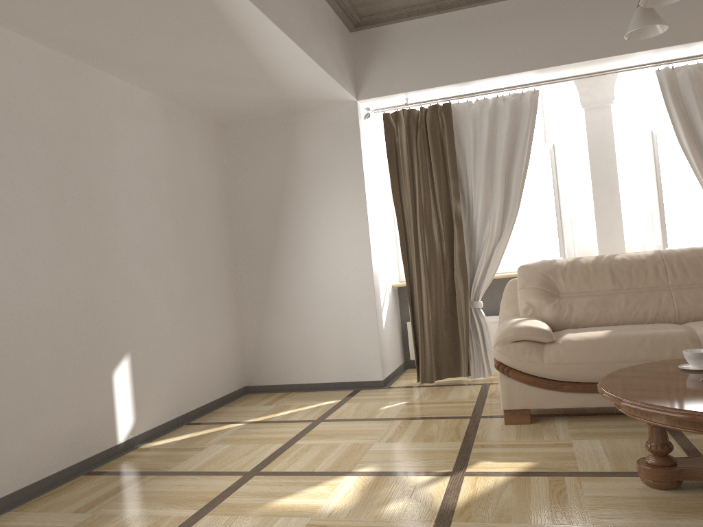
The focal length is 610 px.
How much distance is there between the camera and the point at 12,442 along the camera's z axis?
112 inches

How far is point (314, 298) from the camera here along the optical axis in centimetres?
499

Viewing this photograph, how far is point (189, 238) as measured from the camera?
14.8 ft

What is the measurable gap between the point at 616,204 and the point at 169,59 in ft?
11.5

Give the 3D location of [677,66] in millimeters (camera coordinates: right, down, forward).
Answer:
(2350, -1419, 4393)

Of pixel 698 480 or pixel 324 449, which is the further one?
pixel 324 449

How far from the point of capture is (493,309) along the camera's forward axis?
5.47 metres

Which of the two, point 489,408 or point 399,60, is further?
point 399,60

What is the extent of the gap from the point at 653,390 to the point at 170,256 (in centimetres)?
315

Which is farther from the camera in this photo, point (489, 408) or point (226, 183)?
point (226, 183)

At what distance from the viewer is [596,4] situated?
438 centimetres

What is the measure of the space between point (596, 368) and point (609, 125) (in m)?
2.43

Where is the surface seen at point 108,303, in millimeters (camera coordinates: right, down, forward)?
(-1429, 237, 3585)

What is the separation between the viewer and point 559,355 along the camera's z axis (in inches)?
130

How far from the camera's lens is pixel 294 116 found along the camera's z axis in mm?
5020

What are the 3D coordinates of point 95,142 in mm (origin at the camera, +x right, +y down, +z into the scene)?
(-1516, -718, 3608)

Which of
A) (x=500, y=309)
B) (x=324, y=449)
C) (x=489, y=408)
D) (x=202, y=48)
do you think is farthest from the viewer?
(x=500, y=309)

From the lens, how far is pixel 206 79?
160 inches

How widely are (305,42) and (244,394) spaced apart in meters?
2.85

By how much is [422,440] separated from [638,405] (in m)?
1.39

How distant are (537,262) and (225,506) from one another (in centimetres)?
259

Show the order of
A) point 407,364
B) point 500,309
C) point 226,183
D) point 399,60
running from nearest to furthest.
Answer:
point 500,309 → point 399,60 → point 226,183 → point 407,364

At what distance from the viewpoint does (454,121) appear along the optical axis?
484 centimetres
